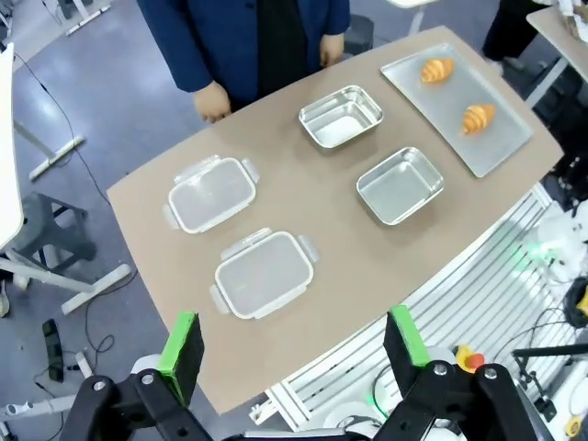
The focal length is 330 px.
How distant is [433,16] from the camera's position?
7.169 ft

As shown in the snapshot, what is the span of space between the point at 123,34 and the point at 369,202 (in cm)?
260.4

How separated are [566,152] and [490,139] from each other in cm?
158.1

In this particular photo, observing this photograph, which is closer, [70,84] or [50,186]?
[50,186]

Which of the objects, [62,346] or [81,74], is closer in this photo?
[62,346]

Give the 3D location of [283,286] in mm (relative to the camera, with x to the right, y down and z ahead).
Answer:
(-21, 125, 681)

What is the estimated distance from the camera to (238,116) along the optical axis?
0.811m

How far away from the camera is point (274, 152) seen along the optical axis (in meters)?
0.776

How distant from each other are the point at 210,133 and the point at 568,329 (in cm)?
120.1

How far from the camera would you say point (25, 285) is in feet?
5.050

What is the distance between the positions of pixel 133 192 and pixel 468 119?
0.880 meters

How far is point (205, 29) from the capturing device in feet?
2.168

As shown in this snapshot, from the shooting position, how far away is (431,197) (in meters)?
0.677

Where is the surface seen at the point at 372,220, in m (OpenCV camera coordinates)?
(0.174, -0.012, 0.723)

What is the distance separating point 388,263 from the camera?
693mm

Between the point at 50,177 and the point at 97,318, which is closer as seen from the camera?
the point at 97,318

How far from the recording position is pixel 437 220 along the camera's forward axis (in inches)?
28.42

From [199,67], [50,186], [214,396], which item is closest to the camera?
[214,396]

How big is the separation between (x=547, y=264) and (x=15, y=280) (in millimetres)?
2625

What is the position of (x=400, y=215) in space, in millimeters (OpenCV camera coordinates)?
(239, -23, 723)

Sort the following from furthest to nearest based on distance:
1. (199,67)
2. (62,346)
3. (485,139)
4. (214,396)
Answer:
1. (62,346)
2. (485,139)
3. (199,67)
4. (214,396)

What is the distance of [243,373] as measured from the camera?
62.5 cm

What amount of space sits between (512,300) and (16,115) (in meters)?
3.335
